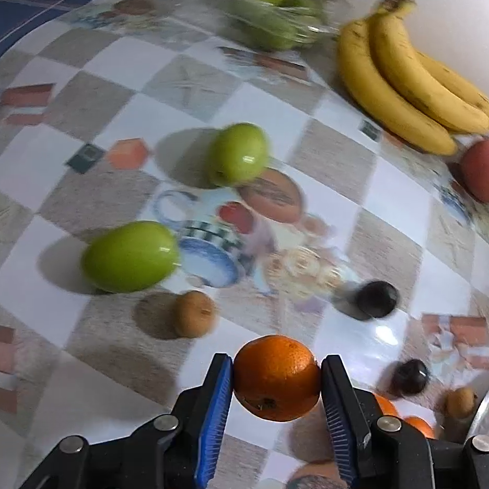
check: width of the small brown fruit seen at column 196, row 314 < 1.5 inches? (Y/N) Y
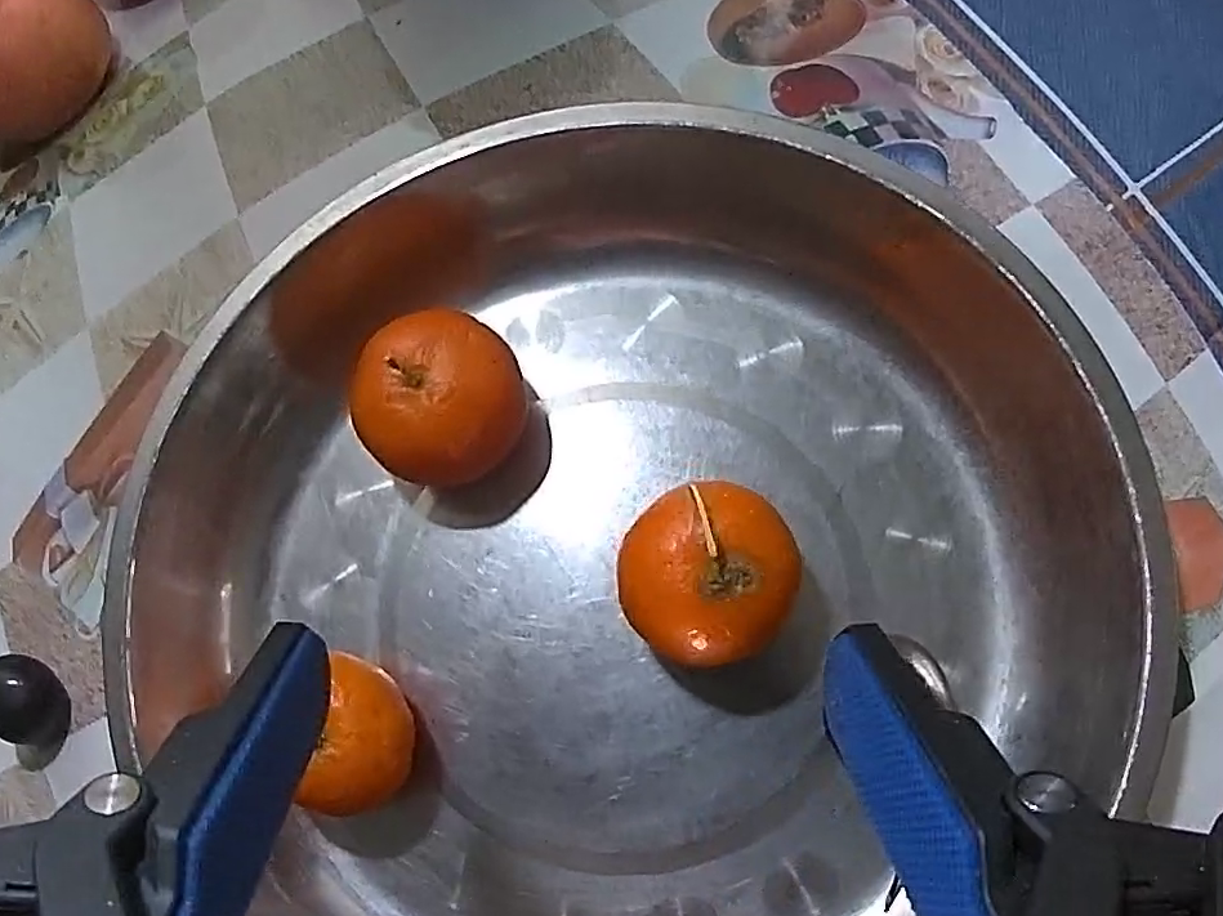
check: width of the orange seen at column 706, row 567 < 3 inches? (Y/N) Y
